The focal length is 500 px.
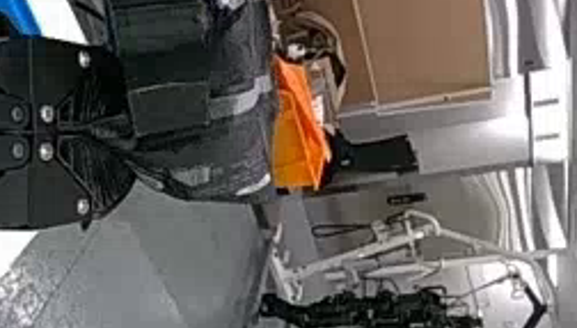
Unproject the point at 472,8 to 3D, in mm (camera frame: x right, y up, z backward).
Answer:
(1284, 1086, -3357)

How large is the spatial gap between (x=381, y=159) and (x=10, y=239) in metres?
4.672

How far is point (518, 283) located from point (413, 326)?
2.134 feet

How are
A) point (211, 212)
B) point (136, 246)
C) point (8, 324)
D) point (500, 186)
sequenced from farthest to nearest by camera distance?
point (500, 186) > point (211, 212) > point (136, 246) > point (8, 324)

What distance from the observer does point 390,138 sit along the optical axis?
16.522 feet

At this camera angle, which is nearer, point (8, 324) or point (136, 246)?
point (8, 324)

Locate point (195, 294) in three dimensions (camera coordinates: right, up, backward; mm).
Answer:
(-476, -668, -2620)

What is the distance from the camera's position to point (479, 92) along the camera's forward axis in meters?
3.701

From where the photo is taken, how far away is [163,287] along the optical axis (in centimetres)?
233.0

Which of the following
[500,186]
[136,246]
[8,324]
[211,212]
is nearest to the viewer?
[8,324]

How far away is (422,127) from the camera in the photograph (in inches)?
194.04

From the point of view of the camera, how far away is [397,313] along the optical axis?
9.779ft

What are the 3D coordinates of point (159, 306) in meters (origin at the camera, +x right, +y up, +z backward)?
(-0.574, -0.628, -2.269)

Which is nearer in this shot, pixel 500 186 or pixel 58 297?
pixel 58 297

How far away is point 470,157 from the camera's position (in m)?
4.949

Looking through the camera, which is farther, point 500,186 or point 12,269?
point 500,186

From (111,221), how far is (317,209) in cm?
335.2

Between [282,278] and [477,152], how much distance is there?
254.4 centimetres

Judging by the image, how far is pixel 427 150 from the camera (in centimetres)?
500.8

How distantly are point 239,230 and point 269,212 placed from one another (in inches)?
20.95

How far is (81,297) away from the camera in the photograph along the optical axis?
1.792 meters

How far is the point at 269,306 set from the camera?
3161 millimetres

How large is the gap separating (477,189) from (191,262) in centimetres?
349.0
